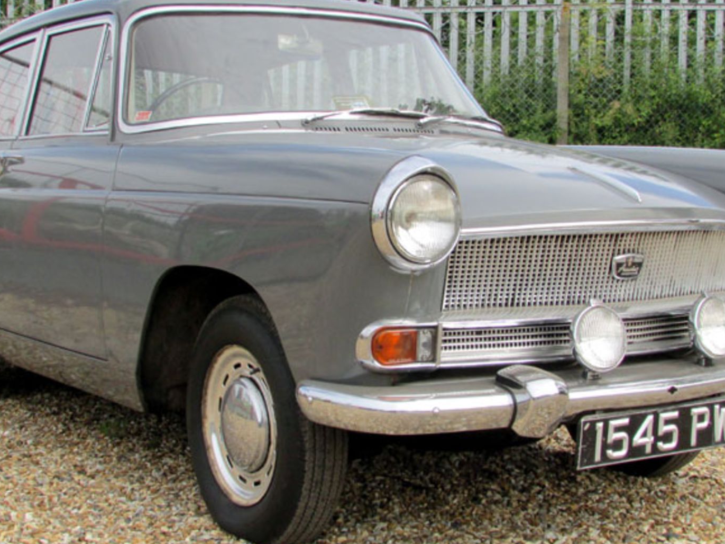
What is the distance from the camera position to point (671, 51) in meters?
8.77

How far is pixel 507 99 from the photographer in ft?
29.5

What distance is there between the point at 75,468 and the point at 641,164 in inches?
88.9

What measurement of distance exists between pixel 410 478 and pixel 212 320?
39.5 inches

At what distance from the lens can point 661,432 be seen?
2.76 m

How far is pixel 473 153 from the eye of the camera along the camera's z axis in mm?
3001

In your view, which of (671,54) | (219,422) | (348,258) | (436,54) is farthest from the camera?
(671,54)

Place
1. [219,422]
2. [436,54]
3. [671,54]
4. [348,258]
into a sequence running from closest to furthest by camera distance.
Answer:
1. [348,258]
2. [219,422]
3. [436,54]
4. [671,54]

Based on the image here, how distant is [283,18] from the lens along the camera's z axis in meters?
3.65

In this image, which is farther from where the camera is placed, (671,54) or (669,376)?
(671,54)

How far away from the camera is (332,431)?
2.65 m

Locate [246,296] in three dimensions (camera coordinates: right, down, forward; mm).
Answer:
(-321, 67, 2805)

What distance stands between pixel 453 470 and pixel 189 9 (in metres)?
1.86

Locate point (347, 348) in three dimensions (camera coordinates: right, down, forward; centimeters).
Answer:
(-4, 19, 246)

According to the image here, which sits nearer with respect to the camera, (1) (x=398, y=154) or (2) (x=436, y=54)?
(1) (x=398, y=154)

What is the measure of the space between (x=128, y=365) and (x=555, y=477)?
1.51 m

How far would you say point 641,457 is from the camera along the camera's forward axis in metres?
2.75

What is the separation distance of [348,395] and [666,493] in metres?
1.54

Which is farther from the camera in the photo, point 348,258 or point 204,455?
point 204,455

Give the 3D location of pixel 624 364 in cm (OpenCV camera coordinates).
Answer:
(74, 26, 286)

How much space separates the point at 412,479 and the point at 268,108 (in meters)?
1.35

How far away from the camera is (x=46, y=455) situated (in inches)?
148

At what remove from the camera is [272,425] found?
278 centimetres
